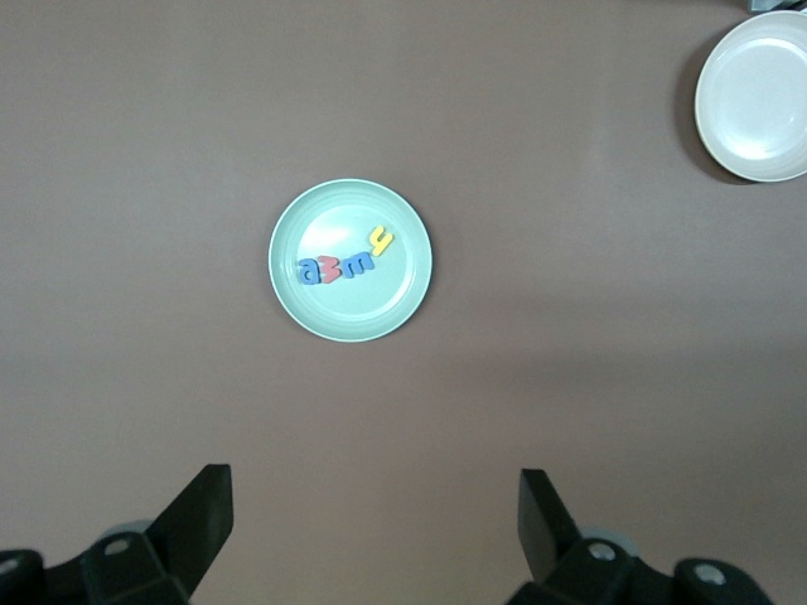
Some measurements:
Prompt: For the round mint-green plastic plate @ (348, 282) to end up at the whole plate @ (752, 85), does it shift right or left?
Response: Right

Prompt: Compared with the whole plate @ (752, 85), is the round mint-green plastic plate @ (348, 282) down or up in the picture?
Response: Down

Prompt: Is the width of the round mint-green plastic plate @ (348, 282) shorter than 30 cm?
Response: Yes

